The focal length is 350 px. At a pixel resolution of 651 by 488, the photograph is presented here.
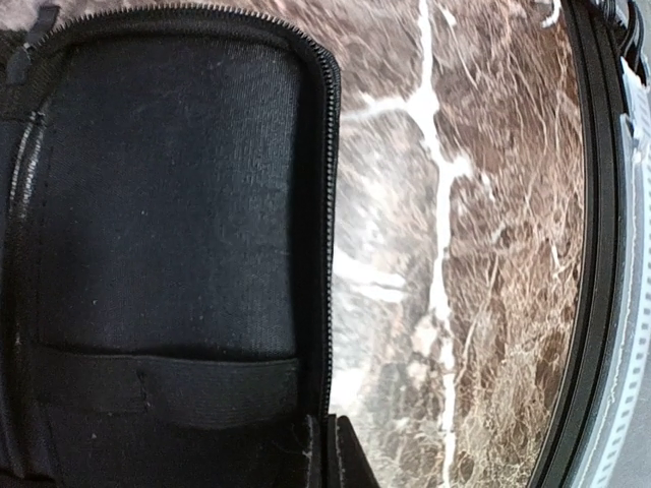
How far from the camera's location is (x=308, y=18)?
0.362 feet

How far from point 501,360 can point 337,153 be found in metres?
0.11

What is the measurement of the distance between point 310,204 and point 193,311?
0.146ft

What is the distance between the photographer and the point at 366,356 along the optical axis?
0.364 feet

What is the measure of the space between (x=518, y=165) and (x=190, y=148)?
0.13m

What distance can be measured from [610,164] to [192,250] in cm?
23.7

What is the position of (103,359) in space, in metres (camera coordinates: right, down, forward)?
(-0.061, 0.032, 0.083)

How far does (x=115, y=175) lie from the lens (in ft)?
0.28

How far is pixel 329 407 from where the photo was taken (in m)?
0.10

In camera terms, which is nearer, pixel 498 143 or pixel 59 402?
pixel 59 402

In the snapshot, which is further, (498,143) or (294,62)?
(498,143)

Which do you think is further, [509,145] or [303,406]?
[509,145]

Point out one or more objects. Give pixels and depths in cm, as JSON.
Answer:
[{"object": "case", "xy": [163, 203], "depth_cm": 8.9}]

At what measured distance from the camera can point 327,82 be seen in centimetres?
9.9

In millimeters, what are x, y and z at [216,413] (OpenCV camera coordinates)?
(-29, 49, 91)

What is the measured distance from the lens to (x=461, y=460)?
0.12 meters

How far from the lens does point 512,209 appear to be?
0.13 meters

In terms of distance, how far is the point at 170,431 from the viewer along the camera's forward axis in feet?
0.29
